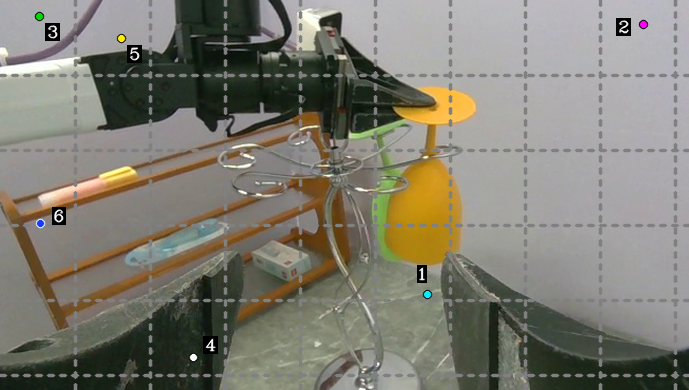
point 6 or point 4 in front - Point 4.
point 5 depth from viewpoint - 76.4 cm.
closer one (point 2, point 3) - Point 2.
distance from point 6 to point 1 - 63.1 cm.
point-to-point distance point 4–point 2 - 60.4 cm.
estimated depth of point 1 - 79.6 cm.
